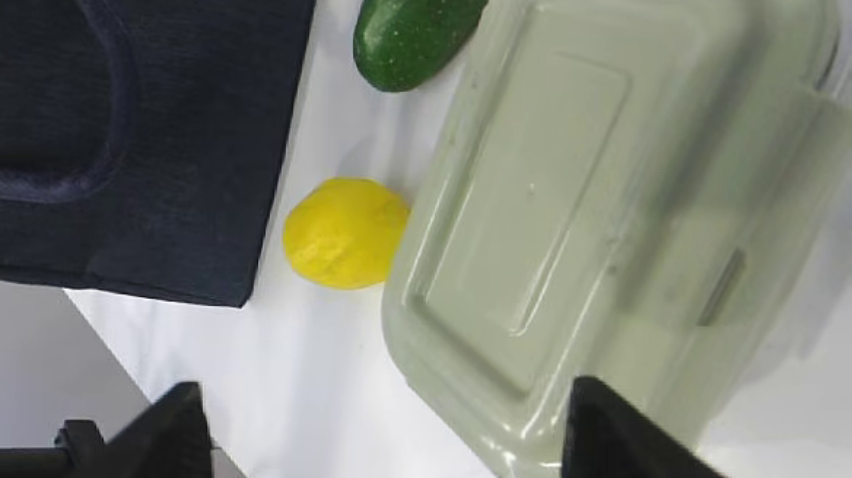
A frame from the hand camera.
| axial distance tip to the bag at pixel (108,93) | 25.1 cm |
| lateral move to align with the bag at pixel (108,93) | left by 12.5 cm |
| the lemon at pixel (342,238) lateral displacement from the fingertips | left by 1.3 cm |
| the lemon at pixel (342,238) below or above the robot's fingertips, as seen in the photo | above |
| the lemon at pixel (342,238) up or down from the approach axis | down |
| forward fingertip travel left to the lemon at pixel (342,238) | 17.5 cm |
